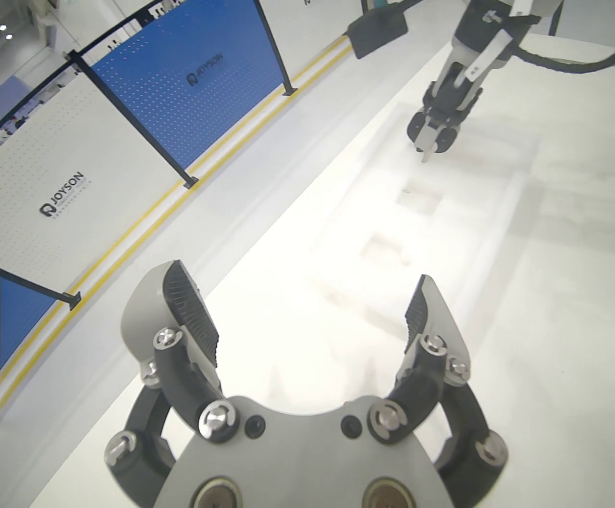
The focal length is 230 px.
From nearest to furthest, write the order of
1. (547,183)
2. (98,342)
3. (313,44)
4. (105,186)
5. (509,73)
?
(547,183), (509,73), (98,342), (105,186), (313,44)

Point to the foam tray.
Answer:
(524,158)

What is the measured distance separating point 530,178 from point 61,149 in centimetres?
239.7

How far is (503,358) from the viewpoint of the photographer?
22.2cm

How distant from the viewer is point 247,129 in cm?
228.2

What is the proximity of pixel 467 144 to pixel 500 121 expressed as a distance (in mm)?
130

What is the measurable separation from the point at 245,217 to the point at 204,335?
163.8 cm

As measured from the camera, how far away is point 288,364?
28.8cm

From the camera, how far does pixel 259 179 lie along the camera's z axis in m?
1.81

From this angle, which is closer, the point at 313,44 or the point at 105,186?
the point at 105,186

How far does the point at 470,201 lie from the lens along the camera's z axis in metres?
0.27

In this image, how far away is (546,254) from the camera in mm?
250

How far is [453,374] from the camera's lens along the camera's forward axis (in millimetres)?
77

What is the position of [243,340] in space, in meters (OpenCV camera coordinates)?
(-0.084, 0.108, 0.323)

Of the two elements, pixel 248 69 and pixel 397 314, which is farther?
pixel 248 69

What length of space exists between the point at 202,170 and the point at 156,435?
2496mm

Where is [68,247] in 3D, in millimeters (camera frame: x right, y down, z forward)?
(-1907, -134, 1756)

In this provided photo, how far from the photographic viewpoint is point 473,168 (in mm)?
293
